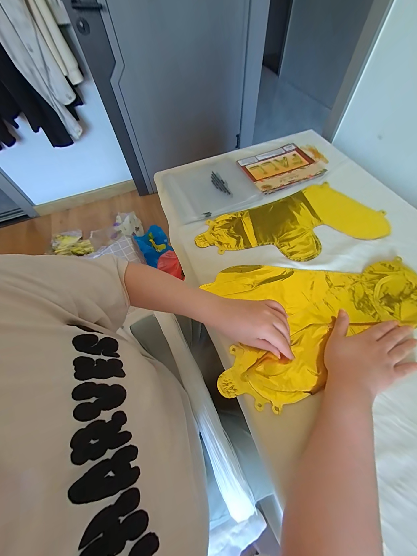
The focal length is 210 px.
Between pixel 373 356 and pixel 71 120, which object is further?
pixel 71 120

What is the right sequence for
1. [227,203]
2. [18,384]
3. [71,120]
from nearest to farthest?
[18,384] < [227,203] < [71,120]

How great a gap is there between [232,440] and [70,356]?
428 millimetres

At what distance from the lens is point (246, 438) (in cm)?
45.9

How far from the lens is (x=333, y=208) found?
0.535 meters

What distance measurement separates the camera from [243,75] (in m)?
1.491

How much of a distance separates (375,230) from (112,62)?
5.325 feet

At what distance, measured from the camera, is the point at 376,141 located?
3.422 feet

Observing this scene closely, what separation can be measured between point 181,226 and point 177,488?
0.473 m

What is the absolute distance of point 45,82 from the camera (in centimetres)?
106.1

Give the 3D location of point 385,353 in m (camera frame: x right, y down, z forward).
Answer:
(0.280, 0.120, 0.331)

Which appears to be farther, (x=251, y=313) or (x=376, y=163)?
(x=376, y=163)

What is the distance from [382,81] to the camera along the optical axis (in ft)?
3.055

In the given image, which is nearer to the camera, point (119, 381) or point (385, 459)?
point (119, 381)

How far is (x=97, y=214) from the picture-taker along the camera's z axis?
6.000 feet

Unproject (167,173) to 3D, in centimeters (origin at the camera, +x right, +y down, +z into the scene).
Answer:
(-12.3, -31.0, 62.3)

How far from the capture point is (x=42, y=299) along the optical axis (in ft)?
0.712

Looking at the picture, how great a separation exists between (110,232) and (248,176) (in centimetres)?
102.0

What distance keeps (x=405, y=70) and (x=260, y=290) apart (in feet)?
3.941

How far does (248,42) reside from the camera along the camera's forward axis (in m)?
1.364

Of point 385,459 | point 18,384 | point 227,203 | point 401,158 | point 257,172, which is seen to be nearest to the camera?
point 18,384

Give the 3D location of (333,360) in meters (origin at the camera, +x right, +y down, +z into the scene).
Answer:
(0.199, 0.132, 0.330)

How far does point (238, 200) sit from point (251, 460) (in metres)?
0.606
